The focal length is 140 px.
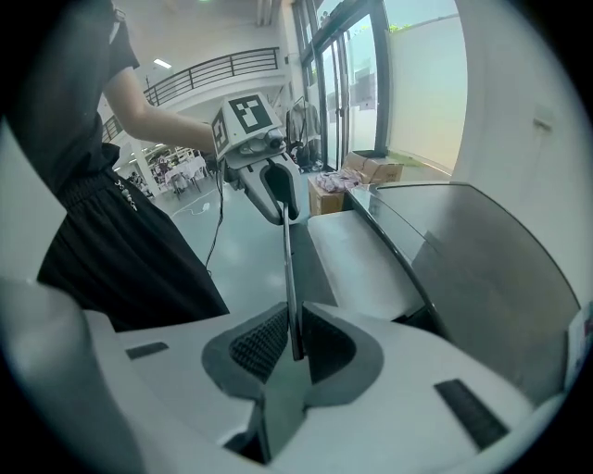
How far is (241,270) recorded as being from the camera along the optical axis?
3.906 ft

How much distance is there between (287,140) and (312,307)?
3.535 m

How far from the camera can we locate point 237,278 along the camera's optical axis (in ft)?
3.734

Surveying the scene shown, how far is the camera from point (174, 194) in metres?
3.015

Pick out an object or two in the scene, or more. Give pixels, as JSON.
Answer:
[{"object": "tall glass window wall", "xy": [366, 83]}]

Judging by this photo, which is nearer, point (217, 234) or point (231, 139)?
point (231, 139)

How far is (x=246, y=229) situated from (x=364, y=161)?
1410 mm

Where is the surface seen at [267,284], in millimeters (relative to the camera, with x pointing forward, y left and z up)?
(1066, 226, -401)

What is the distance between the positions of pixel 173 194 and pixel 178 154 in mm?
1295

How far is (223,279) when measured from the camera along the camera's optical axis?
113.9cm

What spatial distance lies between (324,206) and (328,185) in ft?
0.558

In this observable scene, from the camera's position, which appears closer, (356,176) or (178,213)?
(356,176)

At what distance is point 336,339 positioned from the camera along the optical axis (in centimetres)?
6.1

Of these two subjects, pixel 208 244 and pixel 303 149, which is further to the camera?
pixel 303 149

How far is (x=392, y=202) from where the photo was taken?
7.29 inches

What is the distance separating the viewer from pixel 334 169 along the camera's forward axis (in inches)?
96.65

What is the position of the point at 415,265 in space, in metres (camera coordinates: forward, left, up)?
(0.102, -0.109, -0.028)

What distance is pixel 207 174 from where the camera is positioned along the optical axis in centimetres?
354.6
